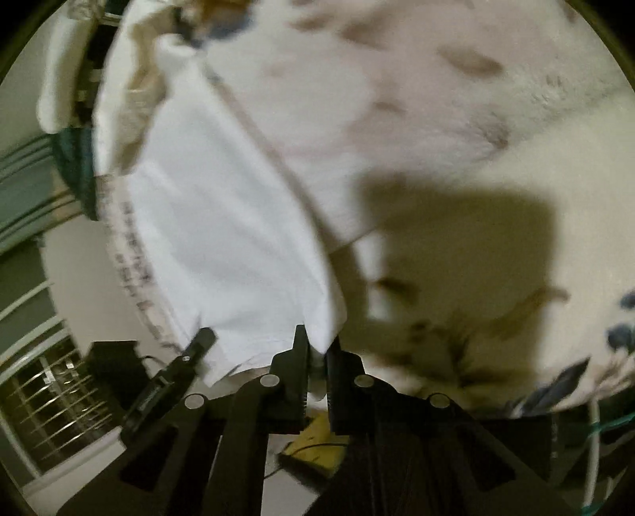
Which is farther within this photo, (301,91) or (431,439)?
(301,91)

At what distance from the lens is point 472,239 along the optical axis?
0.115 m

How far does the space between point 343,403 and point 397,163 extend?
0.118 meters

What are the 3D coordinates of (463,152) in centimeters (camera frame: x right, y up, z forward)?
(7.6, 6.0, 9.8)

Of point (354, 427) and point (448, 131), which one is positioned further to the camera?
point (448, 131)

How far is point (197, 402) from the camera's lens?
2.69 inches

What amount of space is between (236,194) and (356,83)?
0.387 ft

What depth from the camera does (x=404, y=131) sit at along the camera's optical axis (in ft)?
0.354

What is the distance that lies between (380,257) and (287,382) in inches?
3.73

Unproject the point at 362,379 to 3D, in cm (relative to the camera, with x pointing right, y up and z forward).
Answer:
(1.8, -4.2, 8.5)

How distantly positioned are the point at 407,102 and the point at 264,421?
6.08 inches

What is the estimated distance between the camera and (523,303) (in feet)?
0.340

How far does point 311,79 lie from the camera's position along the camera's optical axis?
114 mm

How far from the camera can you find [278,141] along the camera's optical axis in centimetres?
14.3

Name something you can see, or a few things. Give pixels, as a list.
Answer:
- barred window (52,397)

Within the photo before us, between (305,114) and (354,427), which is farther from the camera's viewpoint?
(305,114)

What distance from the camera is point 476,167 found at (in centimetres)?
9.9

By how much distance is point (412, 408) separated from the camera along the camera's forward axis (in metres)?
0.068
